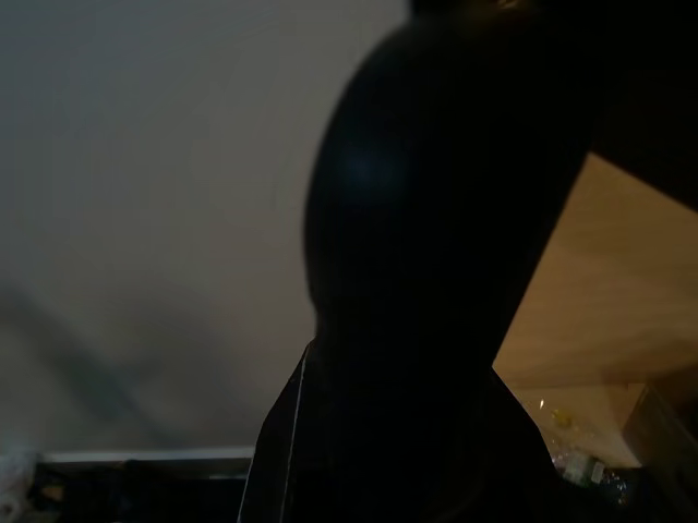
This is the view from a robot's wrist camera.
Operator: depth from camera for the point at <259, 154>
Measure in inches. Roughly is fine.
Robot: 14 inches
Operator: Tell me if the point at <229, 253> is beyond 10 inches from the camera.
Robot: yes
Operator: How far is the point at <230, 130> from me, looking through this camera, in inches? Roughly is fine.
Robot: 14 inches
Operator: distance from the point at <229, 253> to the point at <230, 130>, in inches? Roughly is fine.
Robot: 5 inches
Operator: what is distance of the point at <163, 71> to the camera
Measure in inches. Roughly is fine.
Robot: 13 inches
Operator: Report the depth value at the point at <230, 35>. Measure in inches. Roughly is fine.
Robot: 12 inches
Operator: How distant is the point at <230, 35> from the point at <272, 92>, in inches? Roughly is fine.
Robot: 2 inches
Operator: From this vantage point, how far off is the point at <321, 34>, in inches? Roughly is fine.
Robot: 12 inches
